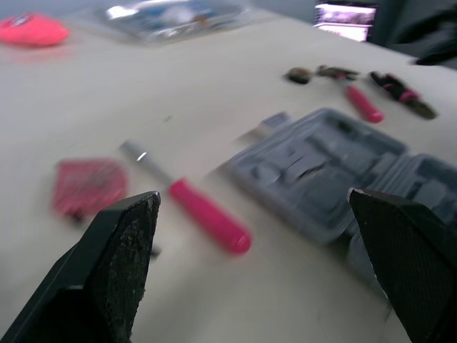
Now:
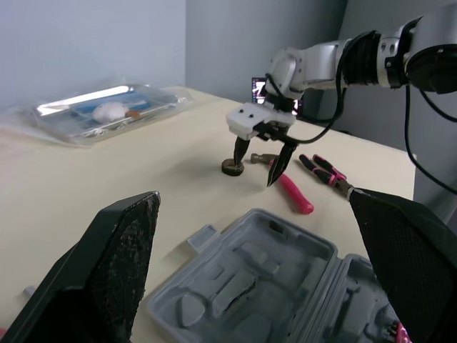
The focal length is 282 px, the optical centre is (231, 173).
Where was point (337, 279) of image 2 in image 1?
[406, 172]
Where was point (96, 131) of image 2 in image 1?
[165, 32]
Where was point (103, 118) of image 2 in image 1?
[172, 20]
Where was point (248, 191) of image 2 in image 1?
[316, 97]
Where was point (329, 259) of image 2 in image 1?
[400, 155]
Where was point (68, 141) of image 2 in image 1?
[140, 39]
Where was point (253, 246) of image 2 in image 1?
[322, 137]
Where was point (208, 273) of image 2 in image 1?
[280, 151]
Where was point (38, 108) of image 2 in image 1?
[110, 8]
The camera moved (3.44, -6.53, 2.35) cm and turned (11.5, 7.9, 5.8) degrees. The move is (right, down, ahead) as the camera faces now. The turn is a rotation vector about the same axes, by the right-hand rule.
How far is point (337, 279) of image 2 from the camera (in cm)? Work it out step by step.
In image 1: (406, 172)
Lens distortion: small
Without the rotation = (406, 172) rotated by (-11.5, -7.9, -5.8) degrees = (360, 212)
Shift in y = 212 - 279 = -67 px
Pixels from centre = 212 - 173 = 39 px
Depth = (focal length × move down - pixels from centre × move ahead) / shift = (282 × (-6.53) - 39 × 2.35) / (-67) = (-1841.46 - 91.65) / (-67) = -1933.11 / (-67) = 28.9 cm
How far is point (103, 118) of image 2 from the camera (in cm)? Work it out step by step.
In image 1: (172, 20)
Lens distortion: small
Without the rotation = (172, 20) rotated by (-11.5, -7.9, -5.8) degrees = (125, 90)
Shift in y = 90 - 118 = -28 px
Pixels from centre = 90 - 173 = -83 px
Depth = (focal length × move down - pixels from centre × move ahead) / shift = (282 × (-6.53) - (-83) × 2.35) / (-28) = (-1841.46 - (-195.05)) / (-28) = -1646.41 / (-28) = 58.8 cm
